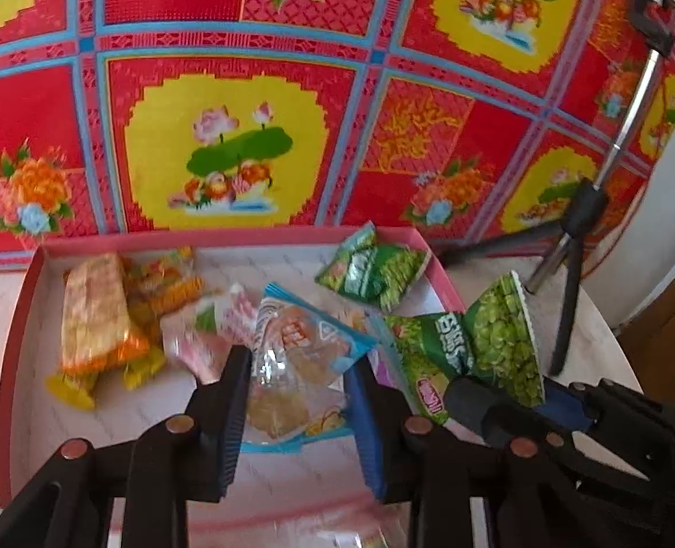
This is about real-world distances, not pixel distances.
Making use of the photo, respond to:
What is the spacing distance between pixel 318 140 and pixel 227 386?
5.92 inches

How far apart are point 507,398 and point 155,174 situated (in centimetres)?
20.4

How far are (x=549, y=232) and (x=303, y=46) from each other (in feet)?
0.773

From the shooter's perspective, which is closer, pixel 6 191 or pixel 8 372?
pixel 8 372

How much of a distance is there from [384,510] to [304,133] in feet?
0.690

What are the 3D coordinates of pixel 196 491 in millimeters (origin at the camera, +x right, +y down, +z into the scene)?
(-29, 48, 62)

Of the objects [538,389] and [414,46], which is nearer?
[538,389]

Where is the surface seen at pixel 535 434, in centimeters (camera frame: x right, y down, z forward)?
(6.8, 5.3, 9.7)

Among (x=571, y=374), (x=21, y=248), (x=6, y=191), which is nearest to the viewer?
(x=6, y=191)

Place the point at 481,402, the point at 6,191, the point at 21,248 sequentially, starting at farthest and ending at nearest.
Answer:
the point at 21,248 → the point at 6,191 → the point at 481,402

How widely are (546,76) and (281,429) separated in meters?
0.266

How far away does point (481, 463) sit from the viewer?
0.068 m

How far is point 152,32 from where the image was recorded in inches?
4.59

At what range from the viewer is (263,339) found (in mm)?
112

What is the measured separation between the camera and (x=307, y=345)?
11.0 cm

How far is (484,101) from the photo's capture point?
0.653 feet

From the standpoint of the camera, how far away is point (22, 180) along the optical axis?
0.463 ft

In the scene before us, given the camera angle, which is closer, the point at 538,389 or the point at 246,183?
the point at 538,389

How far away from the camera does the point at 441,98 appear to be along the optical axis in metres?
0.192

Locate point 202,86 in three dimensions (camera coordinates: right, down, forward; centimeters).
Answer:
(-6.4, -9.3, 14.7)

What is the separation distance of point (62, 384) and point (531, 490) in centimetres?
20.0

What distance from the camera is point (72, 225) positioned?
0.179m

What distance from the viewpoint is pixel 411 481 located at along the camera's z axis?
0.066 meters
